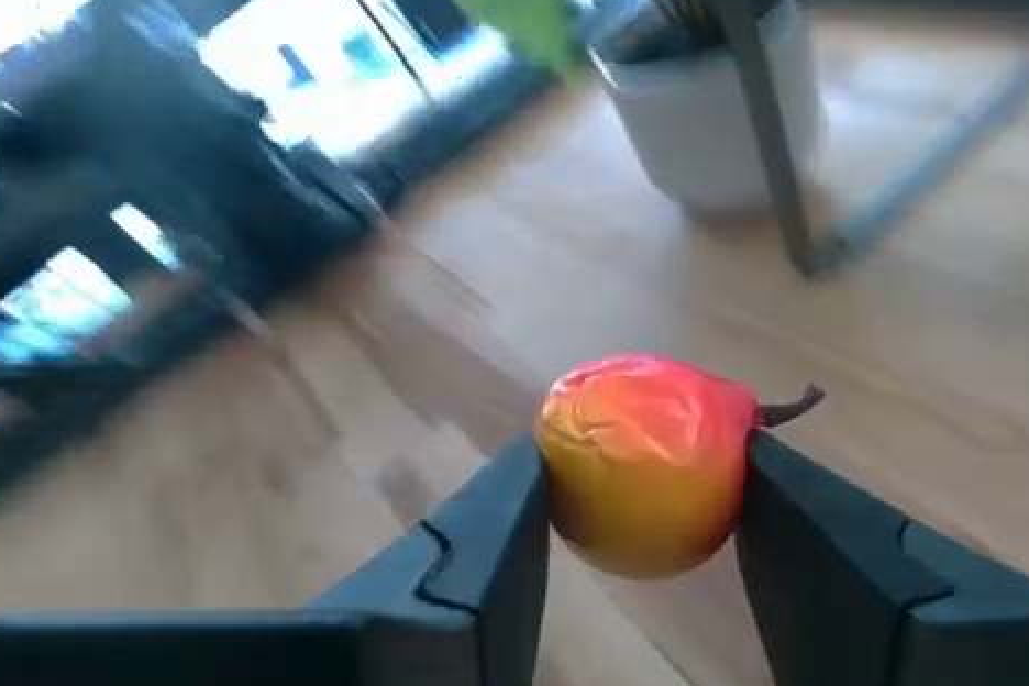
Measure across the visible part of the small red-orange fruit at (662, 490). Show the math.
Physical size ≈ 2.9 cm
Edge pixels: (645, 579), (688, 365)
Apparent size = √((688 - 645)² + (579 - 365)²) = 218 px
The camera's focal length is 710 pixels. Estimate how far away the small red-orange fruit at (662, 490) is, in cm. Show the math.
Depth = focal length × physical size / apparent size = 710 × 2.9 / 218 = 9.4 cm
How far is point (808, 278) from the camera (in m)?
0.30
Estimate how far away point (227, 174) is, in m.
0.44
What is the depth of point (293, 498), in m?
0.33
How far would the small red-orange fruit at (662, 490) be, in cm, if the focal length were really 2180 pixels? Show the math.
Depth = focal length × physical size / apparent size = 2180 × 2.9 / 218 = 29.0 cm
